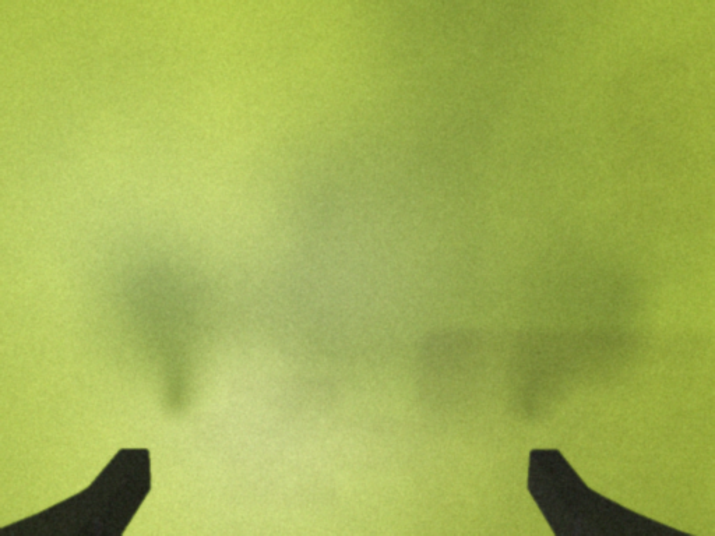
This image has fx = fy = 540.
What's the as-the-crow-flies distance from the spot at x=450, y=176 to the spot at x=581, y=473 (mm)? 85
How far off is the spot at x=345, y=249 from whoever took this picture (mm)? 131
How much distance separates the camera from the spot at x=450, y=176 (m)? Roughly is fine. 0.13
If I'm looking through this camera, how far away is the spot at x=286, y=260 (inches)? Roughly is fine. 5
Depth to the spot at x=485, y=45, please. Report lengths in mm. 125
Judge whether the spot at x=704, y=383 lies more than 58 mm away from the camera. yes
